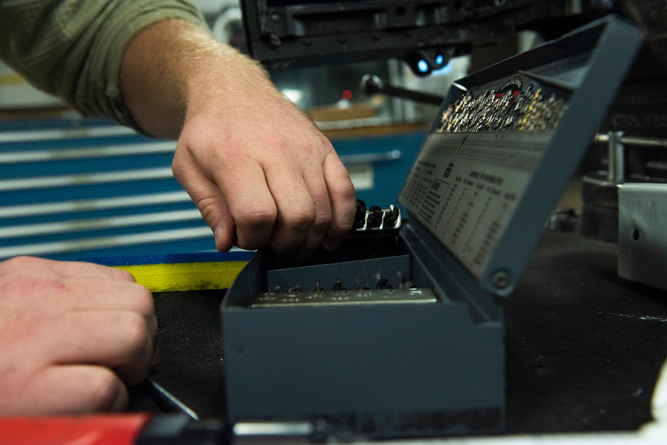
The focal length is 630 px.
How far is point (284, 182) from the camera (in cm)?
50.4
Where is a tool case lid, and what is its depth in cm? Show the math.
Location: (514, 148)
Opposite edges: (444, 246), (612, 14)
Span in pixels = √((612 − 444)² + (246 − 14)²) = 286 px
True span ≈ 17.7 cm
Depth = focal length × true span / span in pixels = 630 × 17.7 / 286 = 39.0 cm
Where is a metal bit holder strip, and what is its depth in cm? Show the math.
Location: (344, 298)
Opposite edges: (252, 300), (435, 295)
Span in pixels = √((435 − 252)² + (300 − 295)²) = 183 px
True span ≈ 12.2 cm
Depth = focal length × true span / span in pixels = 630 × 12.2 / 183 = 42.0 cm
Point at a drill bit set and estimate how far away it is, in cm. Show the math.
Location: (505, 112)
Opposite edges: (441, 117), (566, 105)
Span in pixels = √((566 − 441)² + (117 − 105)²) = 126 px
True span ≈ 9.1 cm
Depth = focal length × true span / span in pixels = 630 × 9.1 / 126 = 45.5 cm
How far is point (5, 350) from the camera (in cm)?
38.0
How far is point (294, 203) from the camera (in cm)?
49.9
